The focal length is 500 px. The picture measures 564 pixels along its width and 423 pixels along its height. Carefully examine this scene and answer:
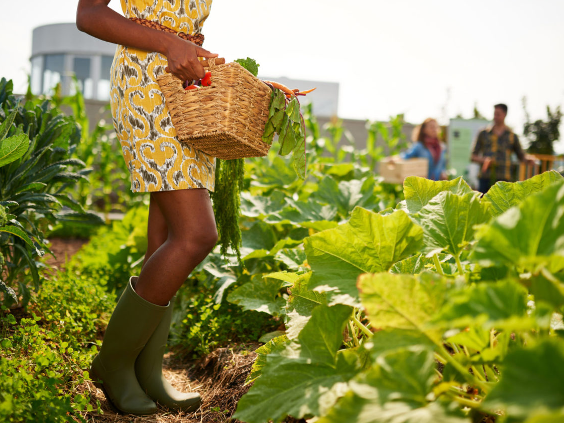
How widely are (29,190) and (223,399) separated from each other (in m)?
1.20

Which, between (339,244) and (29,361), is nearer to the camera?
(339,244)

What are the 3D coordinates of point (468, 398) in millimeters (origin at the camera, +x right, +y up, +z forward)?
(386, -385, 1034)

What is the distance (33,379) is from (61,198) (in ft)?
3.97

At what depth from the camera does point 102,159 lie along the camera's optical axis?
6.54 metres

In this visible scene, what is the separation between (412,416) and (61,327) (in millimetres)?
1482

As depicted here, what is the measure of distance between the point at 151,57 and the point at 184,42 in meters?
0.15

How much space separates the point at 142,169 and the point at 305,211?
111 cm

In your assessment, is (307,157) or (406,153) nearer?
(307,157)

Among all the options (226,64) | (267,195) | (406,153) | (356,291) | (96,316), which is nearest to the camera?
(356,291)

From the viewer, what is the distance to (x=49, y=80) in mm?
22688

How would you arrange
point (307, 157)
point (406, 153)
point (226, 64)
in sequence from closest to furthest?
point (226, 64), point (307, 157), point (406, 153)

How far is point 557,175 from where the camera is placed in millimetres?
1250

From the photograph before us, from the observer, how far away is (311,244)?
3.55 feet

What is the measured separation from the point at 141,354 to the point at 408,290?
1111mm

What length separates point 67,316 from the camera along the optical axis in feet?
6.23

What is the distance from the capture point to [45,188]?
7.29 feet

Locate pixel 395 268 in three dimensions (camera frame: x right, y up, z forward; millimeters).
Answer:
(297, -149, 1314)

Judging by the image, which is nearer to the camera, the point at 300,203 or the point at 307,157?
the point at 300,203

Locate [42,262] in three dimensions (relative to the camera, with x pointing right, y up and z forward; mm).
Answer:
(-1080, -233, 2243)

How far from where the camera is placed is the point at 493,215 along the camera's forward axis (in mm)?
1236

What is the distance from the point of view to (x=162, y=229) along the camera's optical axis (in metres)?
1.64

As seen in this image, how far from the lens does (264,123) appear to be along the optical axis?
4.95 ft
